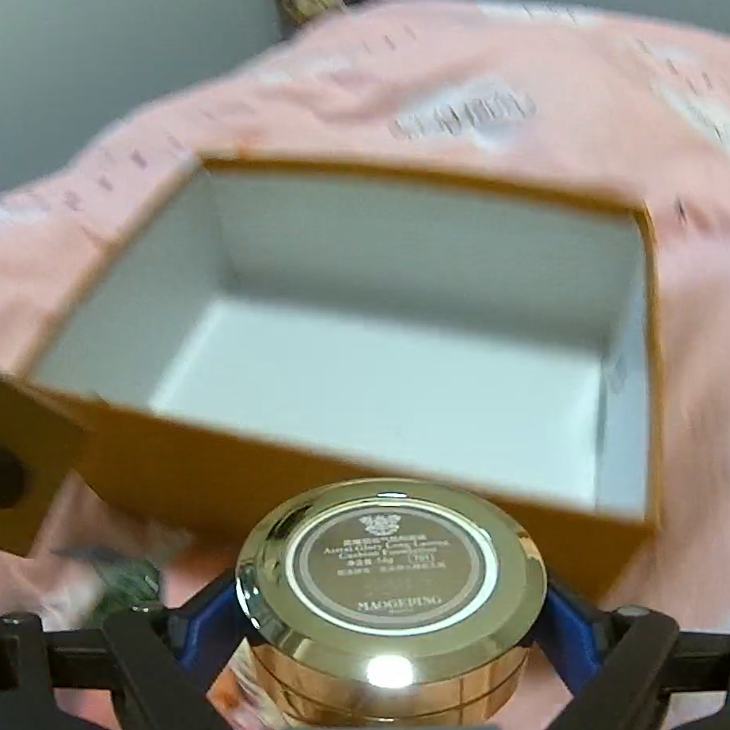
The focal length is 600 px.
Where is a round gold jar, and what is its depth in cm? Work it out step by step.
Position in the image: (390, 603)
Edges: (239, 601), (544, 601)
Apparent size = 544 - 239 = 305 px
True size ≈ 6.1 cm
Depth = focal length × true size / apparent size = 600 × 6.1 / 305 = 12.0 cm
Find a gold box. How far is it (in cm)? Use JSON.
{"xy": [21, 431], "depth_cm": 16.7}
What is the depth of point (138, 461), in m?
0.269
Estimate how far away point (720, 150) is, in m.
0.508
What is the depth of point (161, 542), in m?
0.332
